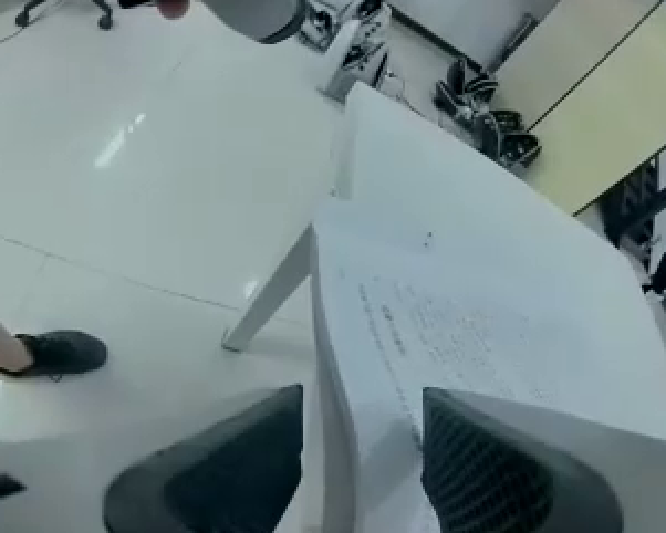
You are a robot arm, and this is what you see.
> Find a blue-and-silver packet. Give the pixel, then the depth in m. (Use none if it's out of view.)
none
